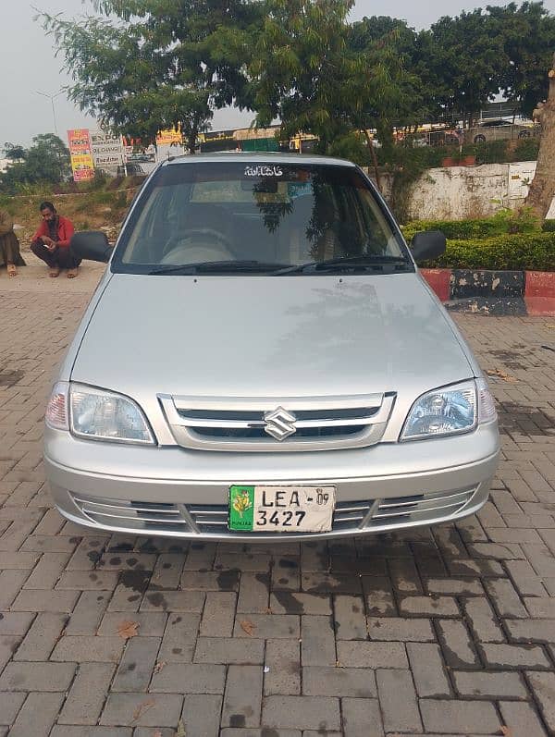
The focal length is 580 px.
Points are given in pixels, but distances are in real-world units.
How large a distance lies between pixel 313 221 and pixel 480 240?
4788 mm

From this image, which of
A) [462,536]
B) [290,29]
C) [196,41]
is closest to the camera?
[462,536]

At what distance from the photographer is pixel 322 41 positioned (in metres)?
8.91

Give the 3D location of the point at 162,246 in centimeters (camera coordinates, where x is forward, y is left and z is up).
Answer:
(321, 63, 67)

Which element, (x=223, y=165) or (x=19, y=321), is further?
(x=19, y=321)

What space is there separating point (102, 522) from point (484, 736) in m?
1.46

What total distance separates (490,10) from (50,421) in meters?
45.4

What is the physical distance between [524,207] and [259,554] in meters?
7.57

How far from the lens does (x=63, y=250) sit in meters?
8.87

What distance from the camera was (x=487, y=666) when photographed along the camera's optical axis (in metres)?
2.05

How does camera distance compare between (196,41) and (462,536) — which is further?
(196,41)

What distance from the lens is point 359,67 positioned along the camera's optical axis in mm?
9016

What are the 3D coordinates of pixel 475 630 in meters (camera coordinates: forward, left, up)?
(2.21, -0.75, -0.99)

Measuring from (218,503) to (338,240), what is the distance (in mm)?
1808

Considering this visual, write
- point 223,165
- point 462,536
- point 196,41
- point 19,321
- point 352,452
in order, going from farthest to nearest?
point 196,41 → point 19,321 → point 223,165 → point 462,536 → point 352,452

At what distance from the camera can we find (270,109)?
980 centimetres

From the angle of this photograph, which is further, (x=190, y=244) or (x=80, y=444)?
(x=190, y=244)

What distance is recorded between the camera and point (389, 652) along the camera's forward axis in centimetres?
211

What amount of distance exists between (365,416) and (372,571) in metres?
0.84

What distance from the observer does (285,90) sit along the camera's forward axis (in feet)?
31.1

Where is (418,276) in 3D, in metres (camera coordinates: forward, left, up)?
(3.08, -0.74, 0.48)

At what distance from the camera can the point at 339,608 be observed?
232 centimetres

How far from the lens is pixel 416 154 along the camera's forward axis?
723 inches
